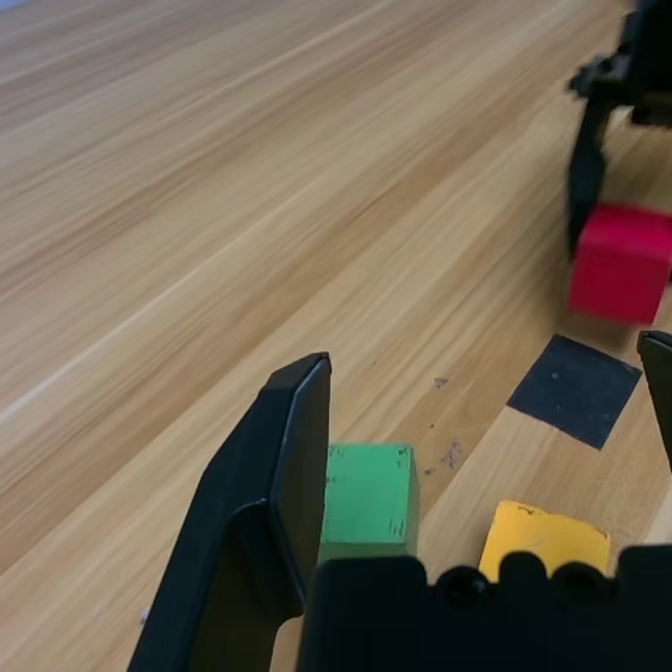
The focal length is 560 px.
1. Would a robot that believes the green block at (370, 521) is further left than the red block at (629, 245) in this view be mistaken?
no
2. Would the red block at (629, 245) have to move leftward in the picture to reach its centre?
yes
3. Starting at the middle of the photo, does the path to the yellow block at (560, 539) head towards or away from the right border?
towards
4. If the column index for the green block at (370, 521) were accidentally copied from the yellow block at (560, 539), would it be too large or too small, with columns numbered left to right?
too large
